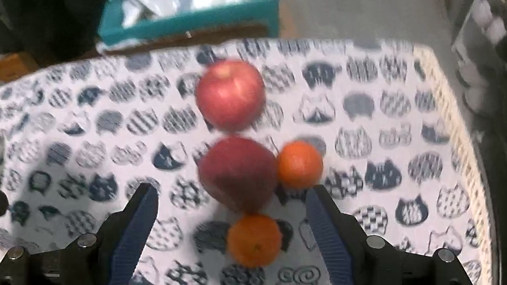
[request] Is the brighter red apple @ [231, 95] too wide for the fingers, given they open to 5 cm? (yes/no)
[reply] Yes.
[request] The dark red apple @ [238, 173] is the goal: which vertical direction on screen gets the brighter red apple @ [231, 95] there?
[reply] Down.
